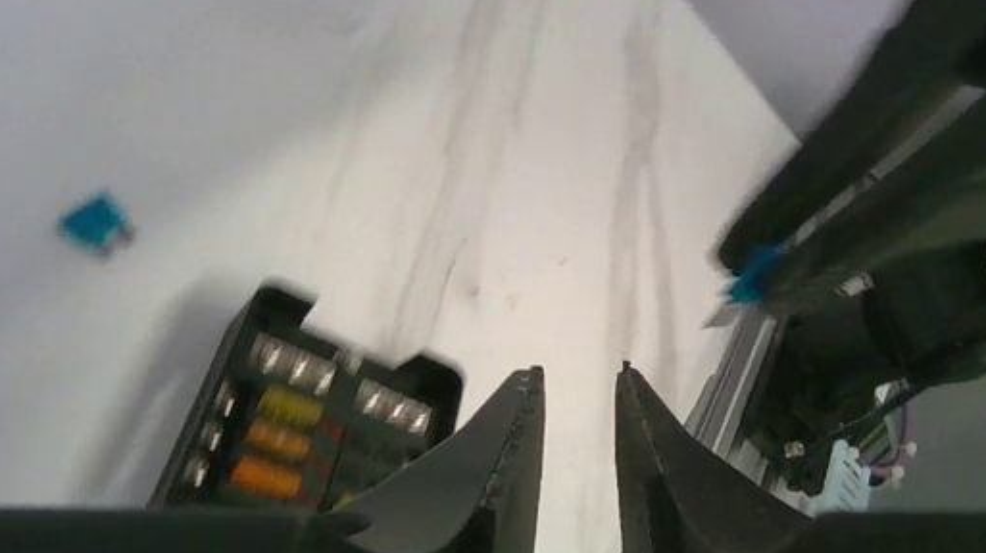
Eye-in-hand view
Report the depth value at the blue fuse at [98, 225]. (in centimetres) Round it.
26 centimetres.
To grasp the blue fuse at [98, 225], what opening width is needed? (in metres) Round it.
0.02 metres.
